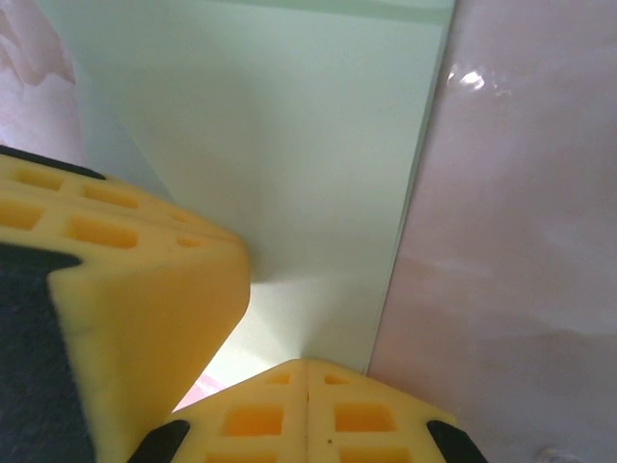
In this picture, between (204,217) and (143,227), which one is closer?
(143,227)

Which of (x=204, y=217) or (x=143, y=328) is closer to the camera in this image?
(x=143, y=328)

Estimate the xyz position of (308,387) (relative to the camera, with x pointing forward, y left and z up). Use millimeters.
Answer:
(75, 0, -30)

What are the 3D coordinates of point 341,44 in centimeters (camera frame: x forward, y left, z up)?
(6.2, -0.5, 3.1)

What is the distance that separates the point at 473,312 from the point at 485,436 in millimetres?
27

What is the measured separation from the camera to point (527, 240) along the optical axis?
57 mm

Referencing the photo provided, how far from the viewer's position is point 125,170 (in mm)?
104

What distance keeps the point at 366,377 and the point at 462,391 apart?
1.9 cm

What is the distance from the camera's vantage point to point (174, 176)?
0.309 feet

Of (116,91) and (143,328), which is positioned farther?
(116,91)

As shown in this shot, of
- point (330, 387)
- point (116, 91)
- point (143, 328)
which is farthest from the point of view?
point (116, 91)

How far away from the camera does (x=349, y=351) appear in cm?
8.3

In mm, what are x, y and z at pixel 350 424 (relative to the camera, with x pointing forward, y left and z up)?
(72, -8, -36)

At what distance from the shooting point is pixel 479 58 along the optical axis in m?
0.053

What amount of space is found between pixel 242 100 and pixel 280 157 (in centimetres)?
1.4

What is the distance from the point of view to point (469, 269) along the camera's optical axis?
0.063 meters

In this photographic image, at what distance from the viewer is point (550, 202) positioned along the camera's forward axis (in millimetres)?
54

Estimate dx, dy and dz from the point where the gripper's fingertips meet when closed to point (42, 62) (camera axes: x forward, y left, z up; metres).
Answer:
(0.015, 0.077, 0.085)

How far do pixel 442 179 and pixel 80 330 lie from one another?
5.5 cm

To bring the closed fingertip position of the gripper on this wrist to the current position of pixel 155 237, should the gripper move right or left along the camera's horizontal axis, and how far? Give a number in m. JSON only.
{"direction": "left", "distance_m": 0.027}

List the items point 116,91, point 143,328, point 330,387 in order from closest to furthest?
point 143,328, point 330,387, point 116,91

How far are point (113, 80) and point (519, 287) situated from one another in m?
0.101

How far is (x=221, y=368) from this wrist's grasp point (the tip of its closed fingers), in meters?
0.033

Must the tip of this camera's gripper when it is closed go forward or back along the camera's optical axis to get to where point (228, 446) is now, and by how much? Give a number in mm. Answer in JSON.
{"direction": "back", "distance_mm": 36}

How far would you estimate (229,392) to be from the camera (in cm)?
7.3

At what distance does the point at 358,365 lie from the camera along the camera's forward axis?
0.272ft

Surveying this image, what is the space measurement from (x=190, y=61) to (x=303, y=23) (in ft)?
0.094
